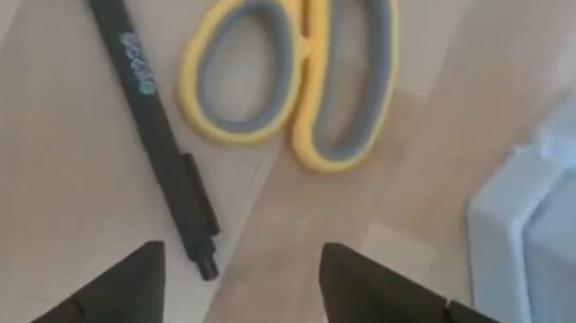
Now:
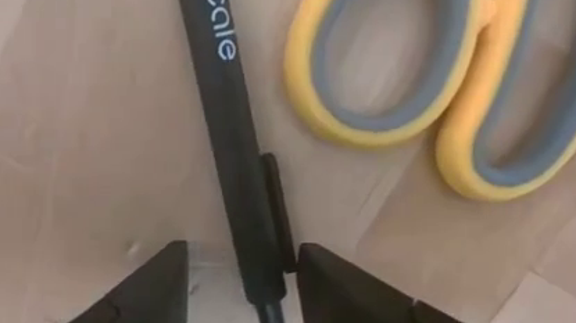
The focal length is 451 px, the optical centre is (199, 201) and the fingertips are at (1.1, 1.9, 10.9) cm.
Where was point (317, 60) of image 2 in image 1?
[200, 90]
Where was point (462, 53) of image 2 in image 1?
[293, 77]
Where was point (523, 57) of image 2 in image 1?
[336, 75]
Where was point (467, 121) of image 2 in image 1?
[305, 121]
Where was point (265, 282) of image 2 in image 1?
[200, 245]
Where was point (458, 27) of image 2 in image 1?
[288, 60]
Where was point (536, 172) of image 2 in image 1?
[358, 149]
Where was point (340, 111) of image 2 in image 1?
[222, 122]
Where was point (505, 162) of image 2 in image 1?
[338, 145]
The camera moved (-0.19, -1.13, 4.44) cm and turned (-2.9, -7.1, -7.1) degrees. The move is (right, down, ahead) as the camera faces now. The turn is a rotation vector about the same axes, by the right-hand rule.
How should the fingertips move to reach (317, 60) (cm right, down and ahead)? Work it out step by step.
In image 1: (200, 90)
Lens distortion: small
With the camera's turn undone = (200, 90) rotated by (2.9, 7.1, 7.1) degrees = (272, 69)
Shift in x = 272 - 317 = -45 px
Pixels from centre = 272 - 199 = 73 px
Depth = (focal length * move right - pixels from centre * move ahead) / shift = (451 * (-0.19) - 73 * 4.44) / (-45) = (-85.69 - 324.12) / (-45) = -409.81 / (-45) = 9.1 cm
Right of the camera = (x - centre x) * depth / focal length = (317 - 199) * 9.1 / 451 = 2.4 cm
Down from the camera = (y - centre y) * depth / focal length = (60 - 201) * 9.1 / 451 = -2.8 cm
Offset = (right, down, depth) - fingertips = (2.4, -2.8, 9.1) - (1.1, 1.9, 10.9) = (1.3, -4.7, -1.8) cm
Is that point where the fingertips would close? no
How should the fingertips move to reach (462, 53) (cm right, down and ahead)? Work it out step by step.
In image 1: (293, 77)
Lens distortion: small
With the camera's turn undone = (293, 77) rotated by (2.9, 7.1, 7.1) degrees = (372, 64)
Shift in x = 372 - 462 = -90 px
Pixels from centre = 372 - 199 = 173 px
Depth = (focal length * move right - pixels from centre * move ahead) / shift = (451 * (-0.19) - 173 * 4.44) / (-90) = (-85.69 - 768.12) / (-90) = -853.81 / (-90) = 9.5 cm
Right of the camera = (x - centre x) * depth / focal length = (462 - 199) * 9.5 / 451 = 5.5 cm
Down from the camera = (y - centre y) * depth / focal length = (53 - 201) * 9.5 / 451 = -3.1 cm
Offset = (right, down, depth) - fingertips = (5.5, -3.1, 9.5) - (1.1, 1.9, 10.9) = (4.4, -5.0, -1.4) cm
Is that point where the fingertips would close? no
